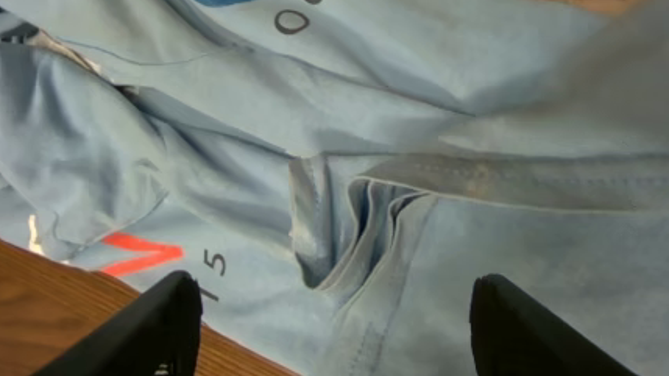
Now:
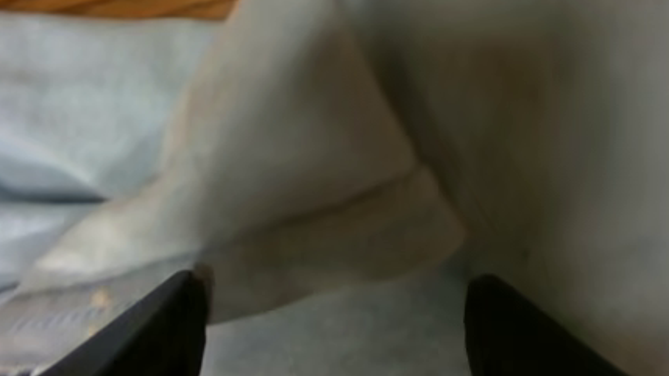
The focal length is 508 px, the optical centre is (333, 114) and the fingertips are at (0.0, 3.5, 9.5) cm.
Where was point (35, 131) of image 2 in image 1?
[440, 54]
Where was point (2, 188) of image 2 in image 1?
[388, 86]
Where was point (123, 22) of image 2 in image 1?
out of view
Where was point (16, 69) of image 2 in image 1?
[436, 9]
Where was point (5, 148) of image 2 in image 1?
[398, 61]
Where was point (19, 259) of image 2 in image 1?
[396, 136]
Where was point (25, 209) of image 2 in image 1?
[416, 104]
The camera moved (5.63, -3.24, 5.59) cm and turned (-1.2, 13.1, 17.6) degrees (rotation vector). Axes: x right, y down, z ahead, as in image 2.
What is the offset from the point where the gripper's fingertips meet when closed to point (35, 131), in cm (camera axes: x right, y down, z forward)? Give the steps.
Match in image 1: (440, 54)
Lens distortion: small
With the camera's turn undone = (440, 54) rotated by (1.2, -13.1, -17.6) degrees = (300, 33)
Shift in x = 300 − 35 = 265 px
Pixels from centre = 300 − 333 = -33 px
Depth = (focal length × move right − pixels from centre × move ahead) ÷ shift = (508 × 5.63 − (-33) × 5.59) ÷ 265 = (2860.04 − (-184.47)) ÷ 265 = 3044.51 ÷ 265 = 11.5 cm
Right of the camera = (x − centre x) × depth ÷ focal length = (35 − 333) × 11.5 ÷ 508 = -6.7 cm
Down from the camera = (y − centre y) × depth ÷ focal length = (131 − 114) × 11.5 ÷ 508 = 0.4 cm
From the fingertips = (right, down, depth) − fingertips = (-6.7, 0.4, 11.5) − (0.0, 3.5, 9.5) = (-6.7, -3.1, 2.0) cm
Would closing now pinch that exact spot? no
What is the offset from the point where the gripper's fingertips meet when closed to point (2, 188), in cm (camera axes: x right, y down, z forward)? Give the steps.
Match in image 1: (388, 86)
Lens distortion: small
With the camera's turn undone = (388, 86) rotated by (1.2, -13.1, -17.6) degrees = (260, 78)
Shift in x = 260 − 2 = 258 px
Pixels from centre = 260 − 333 = -73 px
Depth = (focal length × move right − pixels from centre × move ahead) ÷ shift = (508 × 5.63 − (-73) × 5.59) ÷ 258 = (2860.04 − (-408.07)) ÷ 258 = 3268.11 ÷ 258 = 12.7 cm
Right of the camera = (x − centre x) × depth ÷ focal length = (2 − 333) × 12.7 ÷ 508 = -8.3 cm
Down from the camera = (y − centre y) × depth ÷ focal length = (188 − 114) × 12.7 ÷ 508 = 1.8 cm
From the fingertips = (right, down, depth) − fingertips = (-8.3, 1.8, 12.7) − (0.0, 3.5, 9.5) = (-8.3, -1.7, 3.2) cm
Would closing now pinch that exact spot? no
